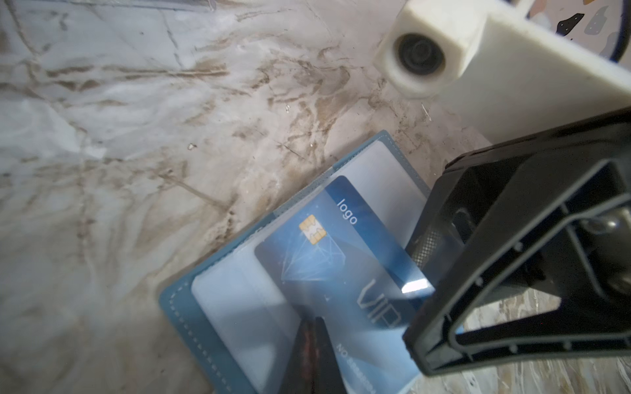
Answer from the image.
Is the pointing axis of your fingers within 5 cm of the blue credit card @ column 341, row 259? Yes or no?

Yes

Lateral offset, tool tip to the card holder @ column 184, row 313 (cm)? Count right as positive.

-4.9

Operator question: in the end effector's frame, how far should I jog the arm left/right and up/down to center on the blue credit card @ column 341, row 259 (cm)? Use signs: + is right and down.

1.5, -2.2

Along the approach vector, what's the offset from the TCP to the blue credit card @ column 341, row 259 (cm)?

1.9

